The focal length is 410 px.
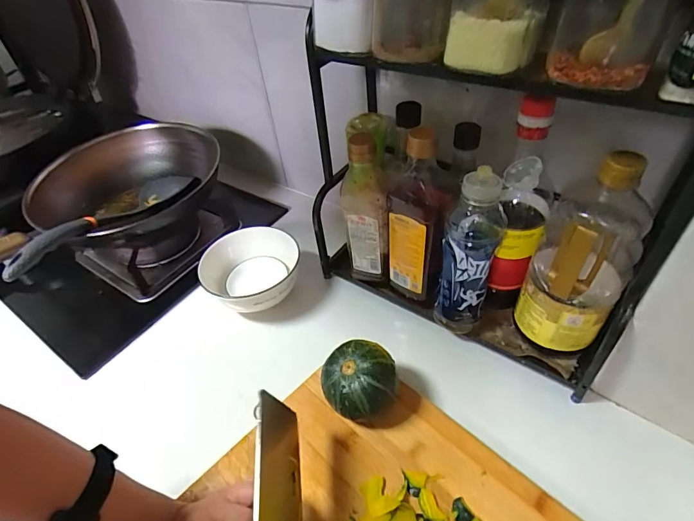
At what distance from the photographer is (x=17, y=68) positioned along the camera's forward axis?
1.155 meters

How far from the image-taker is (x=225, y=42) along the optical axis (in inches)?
28.00

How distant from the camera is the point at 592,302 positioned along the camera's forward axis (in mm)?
446

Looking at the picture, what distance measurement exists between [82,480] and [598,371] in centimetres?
51.4

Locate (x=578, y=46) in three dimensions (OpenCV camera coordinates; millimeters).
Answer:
(190, -175, 334)

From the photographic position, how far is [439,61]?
38.8 cm

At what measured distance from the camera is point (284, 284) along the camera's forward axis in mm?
590

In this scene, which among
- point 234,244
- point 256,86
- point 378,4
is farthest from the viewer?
point 256,86

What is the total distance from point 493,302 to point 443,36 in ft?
1.174

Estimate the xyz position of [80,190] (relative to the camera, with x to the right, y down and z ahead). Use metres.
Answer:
(-0.475, -0.124, 0.723)

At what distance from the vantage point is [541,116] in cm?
41.1

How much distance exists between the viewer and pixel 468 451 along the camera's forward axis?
1.471ft

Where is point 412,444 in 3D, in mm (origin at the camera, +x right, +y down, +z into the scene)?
(74, 207, 458)

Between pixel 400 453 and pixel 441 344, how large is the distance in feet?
0.543

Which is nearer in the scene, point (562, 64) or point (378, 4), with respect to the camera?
point (562, 64)

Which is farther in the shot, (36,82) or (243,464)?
(36,82)

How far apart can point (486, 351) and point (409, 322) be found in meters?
0.111

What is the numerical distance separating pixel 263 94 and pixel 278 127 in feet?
0.872

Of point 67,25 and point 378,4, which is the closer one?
point 378,4

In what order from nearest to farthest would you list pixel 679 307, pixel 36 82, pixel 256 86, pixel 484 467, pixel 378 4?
pixel 679 307 → pixel 378 4 → pixel 484 467 → pixel 256 86 → pixel 36 82

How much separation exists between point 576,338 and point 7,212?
0.951m

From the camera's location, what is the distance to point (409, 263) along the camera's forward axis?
21.49 inches

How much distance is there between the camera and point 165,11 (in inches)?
29.24
